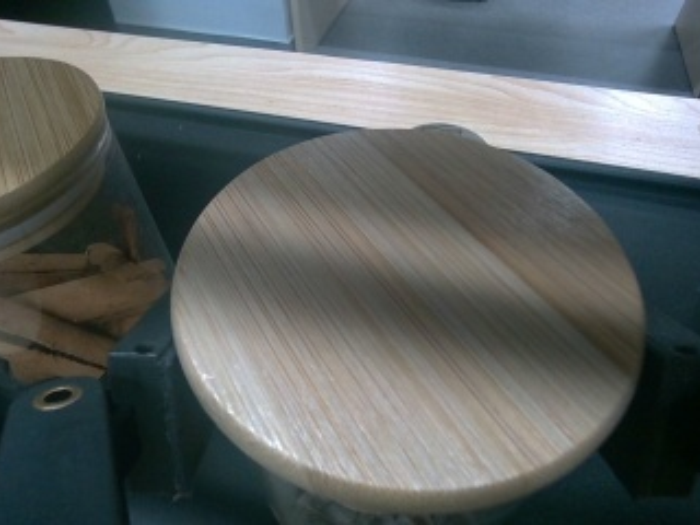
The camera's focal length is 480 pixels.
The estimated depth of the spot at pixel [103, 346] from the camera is 12.4 cm.
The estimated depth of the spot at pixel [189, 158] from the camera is 22.1 cm.
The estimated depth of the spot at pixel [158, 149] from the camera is 22.4 cm.
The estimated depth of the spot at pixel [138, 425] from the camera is 7.6 cm.
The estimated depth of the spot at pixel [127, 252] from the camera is 11.7 cm.
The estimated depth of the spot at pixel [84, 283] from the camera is 10.8 cm.
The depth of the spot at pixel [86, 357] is 12.3 cm.
